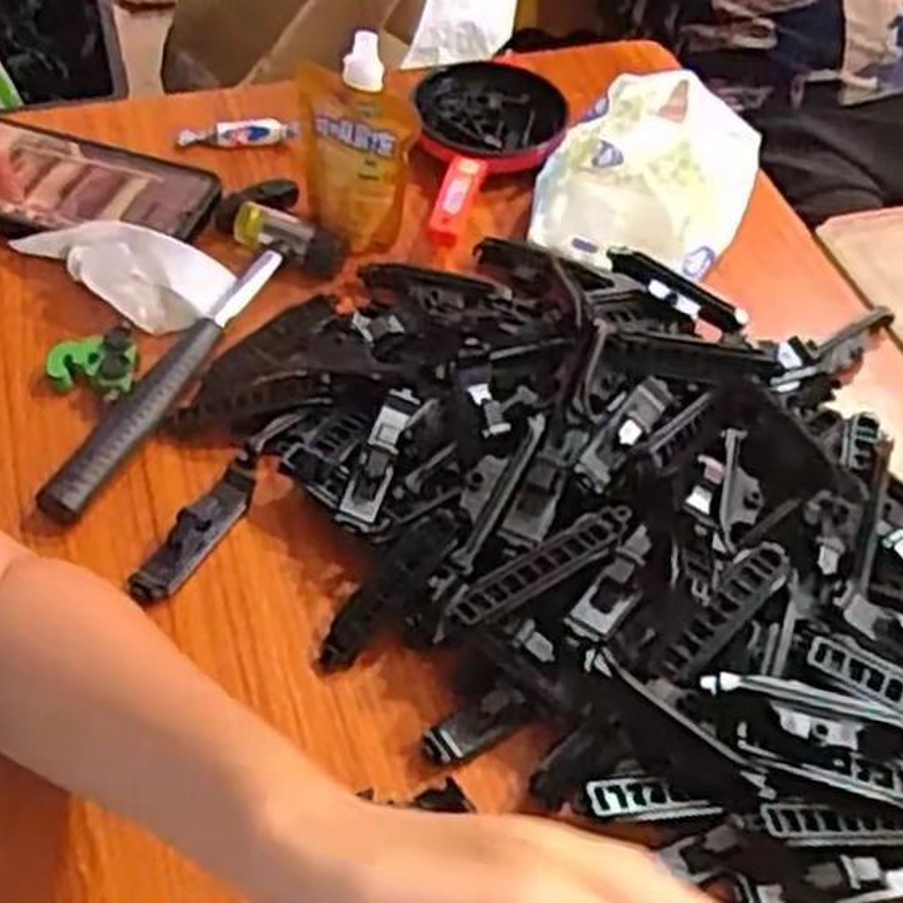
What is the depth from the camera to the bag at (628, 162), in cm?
62.9
